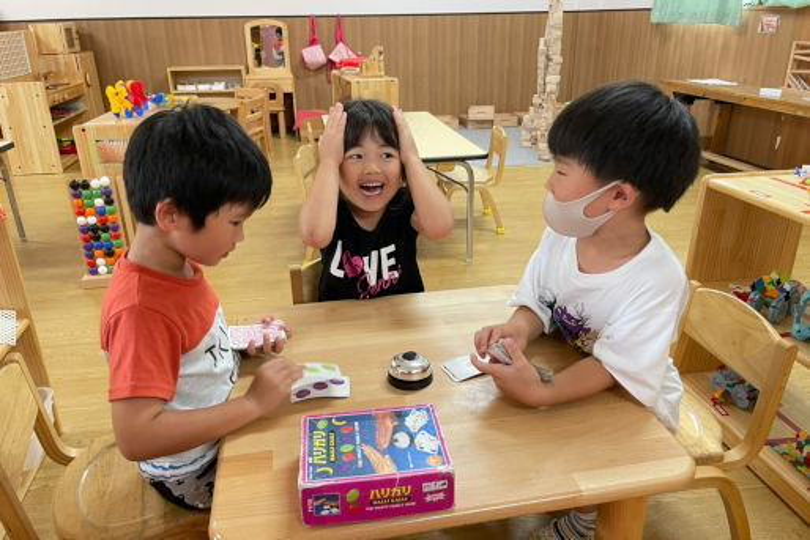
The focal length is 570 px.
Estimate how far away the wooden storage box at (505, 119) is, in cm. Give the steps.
Endpoints: (493, 119), (520, 119)
Real span ≈ 34.4 cm
Span in the image = 520 - 493 = 27 px
Distance from the camera = focal length * real span / span in the image = 570 * 34.4 / 27 = 726.2 cm
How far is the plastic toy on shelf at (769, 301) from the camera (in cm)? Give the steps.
Endpoints: (734, 286), (783, 321)
Real span ≈ 20.6 cm
Span in the image = sqrt((783 - 734)^2 + (321 - 286)^2) = 60 px
Distance from the camera = focal length * real span / span in the image = 570 * 20.6 / 60 = 195.7 cm
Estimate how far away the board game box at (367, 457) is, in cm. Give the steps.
Endpoints: (298, 472), (454, 472)
Real span ≈ 19.9 cm
Span in the image = 454 - 298 = 156 px
Distance from the camera = focal length * real span / span in the image = 570 * 19.9 / 156 = 72.7 cm
